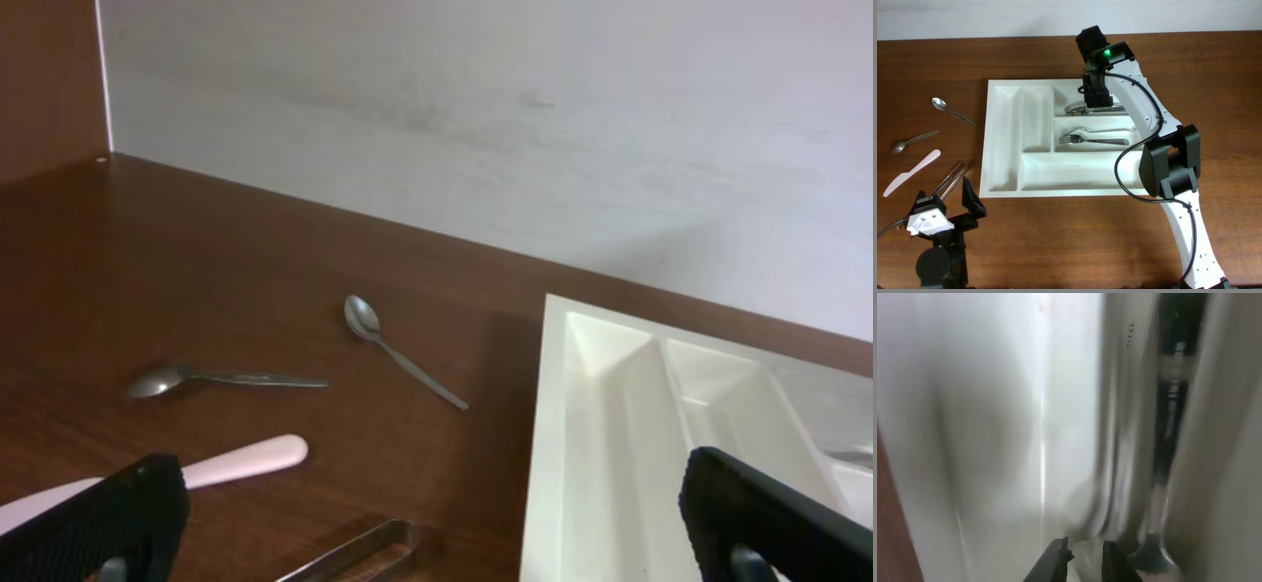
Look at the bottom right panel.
If we only count the gripper's forward direction, how far is the steel utensil handle at (1123,398) from the fingertips? Measured along the approach axis, the fingertips are short of the steel utensil handle at (1123,398) by 3.0 cm.
Before approaching the steel utensil handle at (1123,398), how far must I move horizontally and vertically to be lined up? To line the gripper up with the steel utensil handle at (1123,398), it should move 1.5 cm to the right and 4.5 cm up.
